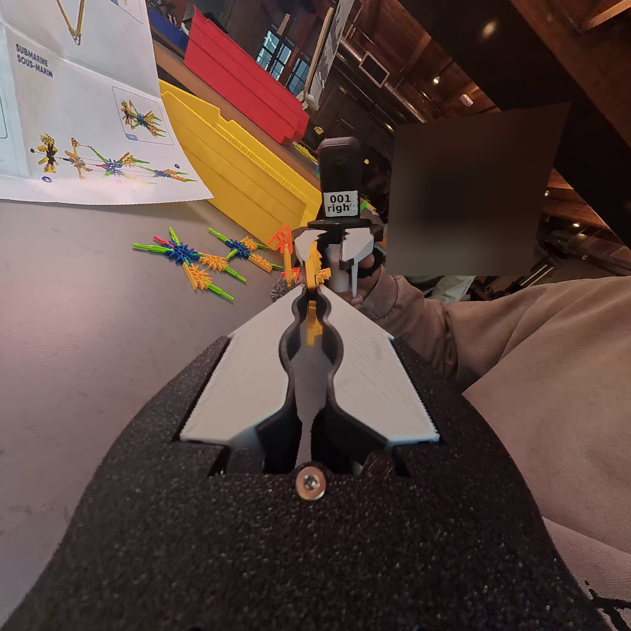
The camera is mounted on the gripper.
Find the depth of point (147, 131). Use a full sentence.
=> The camera is separated from point (147, 131) by 34.3 cm.
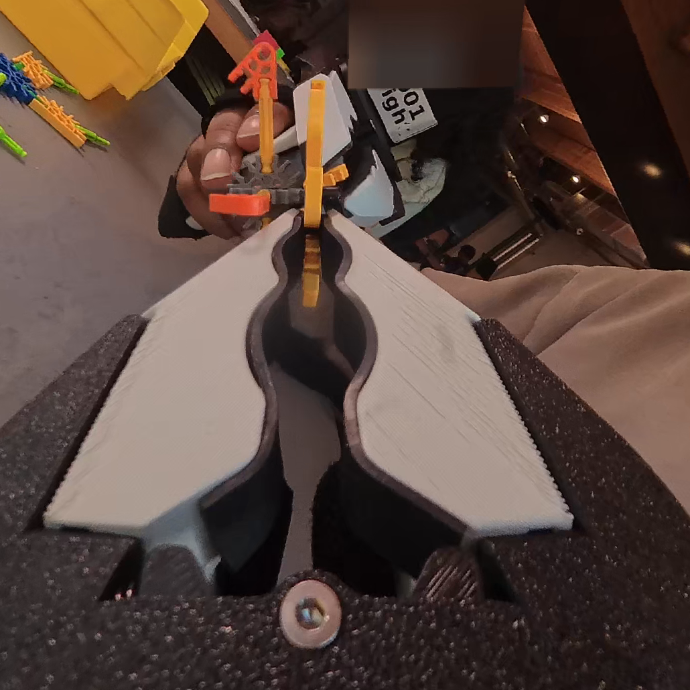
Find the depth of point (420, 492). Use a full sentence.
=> The camera is separated from point (420, 492) by 7.1 cm.
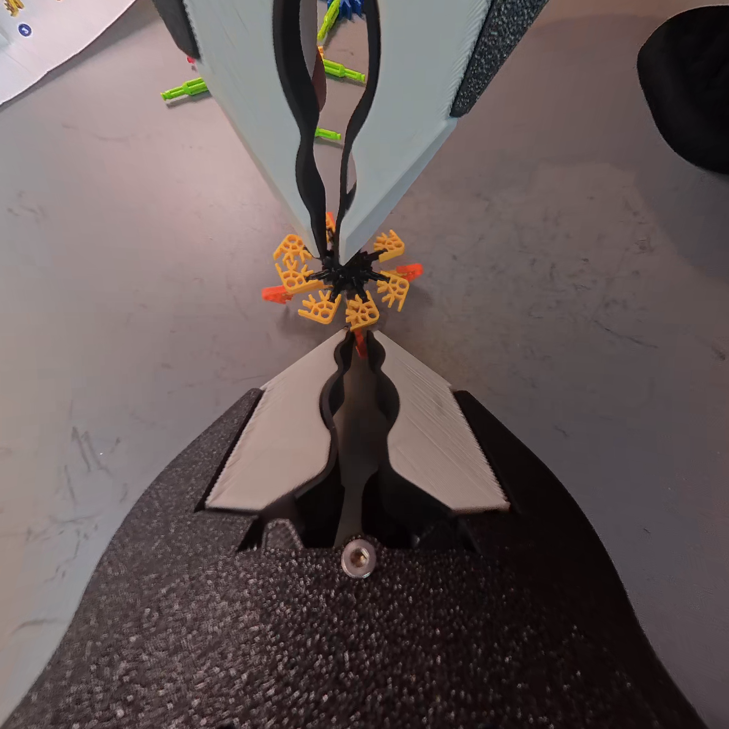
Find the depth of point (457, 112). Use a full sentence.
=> The camera is separated from point (457, 112) by 7.2 cm.
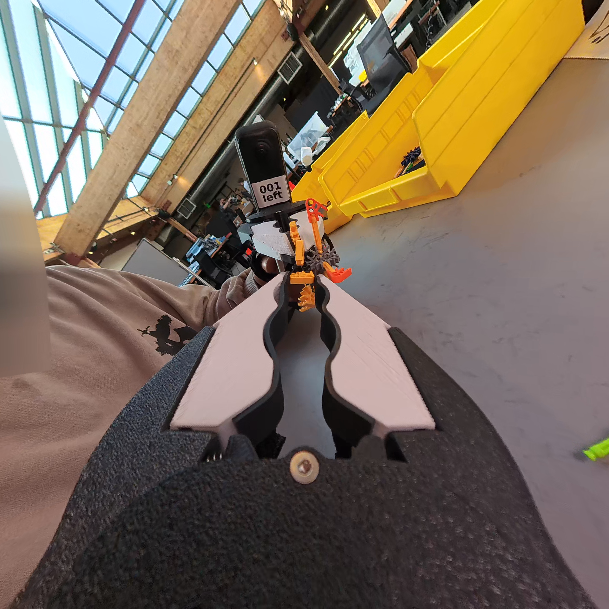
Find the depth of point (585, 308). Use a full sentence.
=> The camera is separated from point (585, 308) by 13.4 cm.
